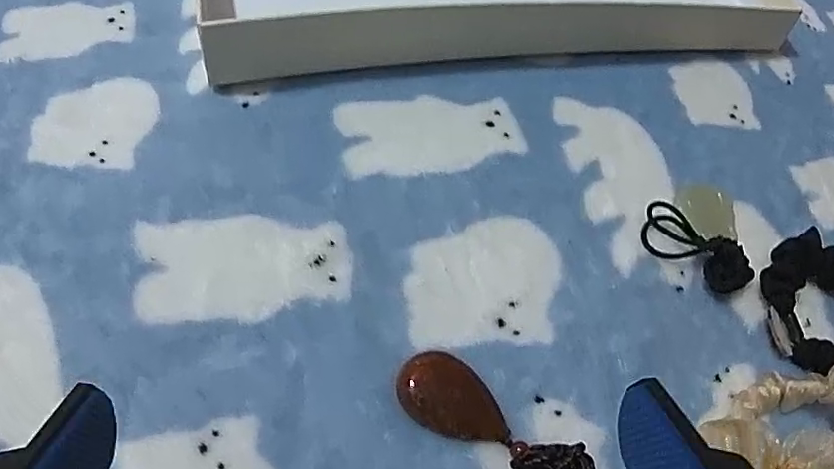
Suppose another picture is butted against this photo's left edge. Is the cream scrunchie at (820, 465) nearer that shared border than the opposite edge?
A) yes
B) no
Answer: B
Excluding the object nearer the right edge of the view, which one remains, the brown teardrop pendant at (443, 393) or the cream scrunchie at (820, 465)?
A) the brown teardrop pendant
B) the cream scrunchie
Answer: A
If the arm slides the black scrunchie at (803, 258) to the left in the image, does that move it toward or away from the brown teardrop pendant?
A) toward
B) away from
Answer: A
Sweeping upward from the bottom border of the picture, would the brown teardrop pendant be reached before the black scrunchie at (803, 258)?
A) no
B) yes
Answer: B
